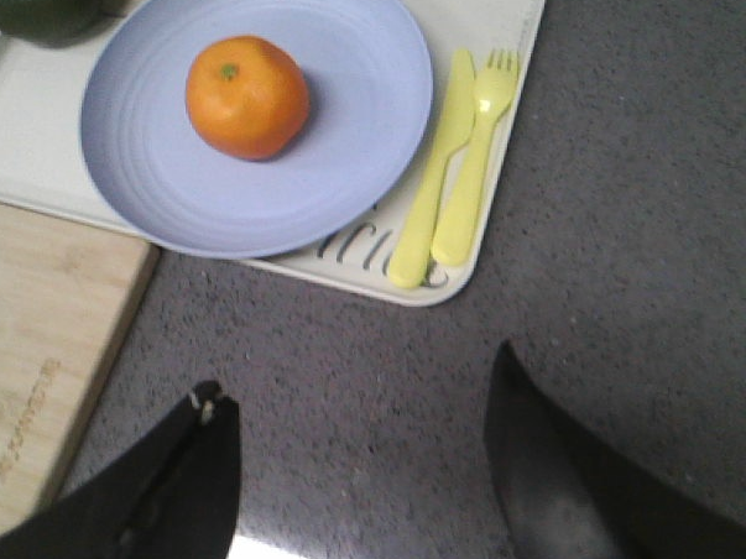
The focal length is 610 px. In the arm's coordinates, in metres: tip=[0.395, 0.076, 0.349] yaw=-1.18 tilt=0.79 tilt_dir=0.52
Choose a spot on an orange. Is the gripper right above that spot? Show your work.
Orange: at (246, 94)
Going straight down, the gripper lands at: (415, 490)
Error right in the picture ≈ -0.079 m
Error up in the picture ≈ 0.205 m
Picture right, in the arm's axes = (cos(yaw), sin(yaw)) = (cos(-1.18), sin(-1.18)) = (0.381, -0.925)
Picture up, in the arm's axes = (-sin(yaw), cos(yaw)) = (0.925, 0.381)
Move = error right · picture right + error up · picture up = -0.079 · (0.381, -0.925) + 0.205 · (0.925, 0.381) = (0.160, 0.151) m
Target = tip + move = (0.395, 0.076) + (0.160, 0.151) = (0.555, 0.227) m
Length of the move = √(0.160² + 0.151²) = 0.220 m
Lined up (within 0.02 m)? 0.220 ≥ 0.02, so no
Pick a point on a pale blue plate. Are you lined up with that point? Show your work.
Pale blue plate: at (199, 200)
Going straight down, the gripper lands at: (415, 490)
Error right in the picture ≈ -0.127 m
Error up in the picture ≈ 0.175 m
Picture right, in the arm's axes = (cos(yaw), sin(yaw)) = (cos(-1.18), sin(-1.18)) = (0.381, -0.925)
Picture up, in the arm's axes = (-sin(yaw), cos(yaw)) = (0.925, 0.381)
Move = error right · picture right + error up · picture up = -0.127 · (0.381, -0.925) + 0.175 · (0.925, 0.381) = (0.113, 0.184) m
Target = tip + move = (0.395, 0.076) + (0.113, 0.184) = (0.508, 0.260) m
Length of the move = √(0.113² + 0.184²) = 0.216 m
Lined up (within 0.02 m)? 0.216 ≥ 0.02, so no
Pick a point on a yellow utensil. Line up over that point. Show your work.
Yellow utensil: at (408, 261)
Going straight down, the gripper lands at: (415, 490)
Error right in the picture ≈ 0.004 m
Error up in the picture ≈ 0.123 m
Picture right, in the arm's axes = (cos(yaw), sin(yaw)) = (cos(-1.18), sin(-1.18)) = (0.381, -0.925)
Picture up, in the arm's axes = (-sin(yaw), cos(yaw)) = (0.925, 0.381)
Move = error right · picture right + error up · picture up = 0.004 · (0.381, -0.925) + 0.123 · (0.925, 0.381) = (0.115, 0.043) m
Target = tip + move = (0.395, 0.076) + (0.115, 0.043) = (0.510, 0.119) m
Length of the move = √(0.115² + 0.043²) = 0.123 m
Already lined up (within 0.02 m)? 0.123 ≥ 0.02, so no
